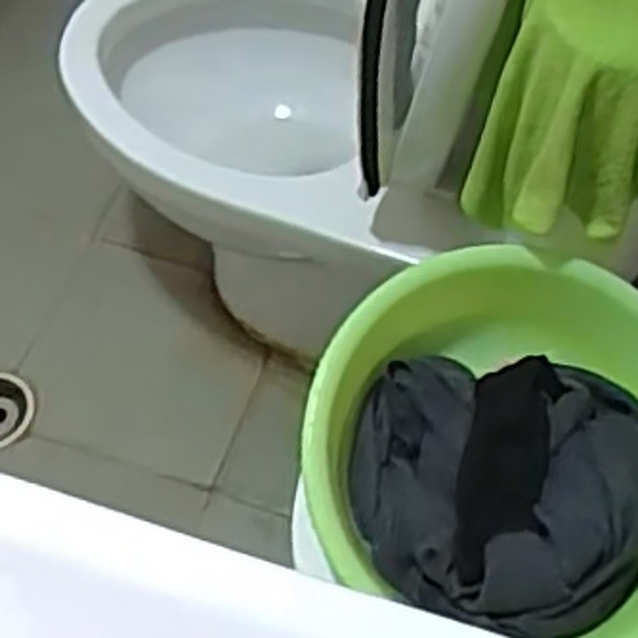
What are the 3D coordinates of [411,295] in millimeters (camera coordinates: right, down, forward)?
(75, -20, 889)

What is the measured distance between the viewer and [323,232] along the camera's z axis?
1104 millimetres

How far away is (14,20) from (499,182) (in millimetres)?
1132

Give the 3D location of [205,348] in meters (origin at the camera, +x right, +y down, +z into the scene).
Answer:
(-0.159, 0.041, 1.578)

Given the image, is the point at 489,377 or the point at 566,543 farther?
the point at 489,377

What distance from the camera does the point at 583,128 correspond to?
0.804 m

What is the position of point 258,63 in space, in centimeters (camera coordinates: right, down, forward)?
(-7.4, -31.8, 137.5)

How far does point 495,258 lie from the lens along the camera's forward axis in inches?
35.30

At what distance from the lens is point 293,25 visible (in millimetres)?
1377

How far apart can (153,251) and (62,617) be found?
1.177 meters

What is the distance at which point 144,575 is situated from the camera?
0.472m

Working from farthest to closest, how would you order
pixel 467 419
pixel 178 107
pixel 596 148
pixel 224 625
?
1. pixel 178 107
2. pixel 467 419
3. pixel 596 148
4. pixel 224 625

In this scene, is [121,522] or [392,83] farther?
[392,83]

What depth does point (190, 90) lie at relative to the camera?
1357mm

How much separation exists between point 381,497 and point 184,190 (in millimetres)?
430

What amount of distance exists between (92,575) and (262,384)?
1042 mm

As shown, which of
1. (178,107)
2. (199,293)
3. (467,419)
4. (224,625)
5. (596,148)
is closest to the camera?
(224,625)

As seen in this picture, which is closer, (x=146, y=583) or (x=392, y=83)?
(x=146, y=583)

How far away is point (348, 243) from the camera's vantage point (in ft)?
3.608

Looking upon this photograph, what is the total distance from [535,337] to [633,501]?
0.165 metres

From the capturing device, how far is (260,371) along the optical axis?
151.6 cm

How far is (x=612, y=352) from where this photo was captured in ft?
3.087

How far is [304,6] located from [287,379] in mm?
490
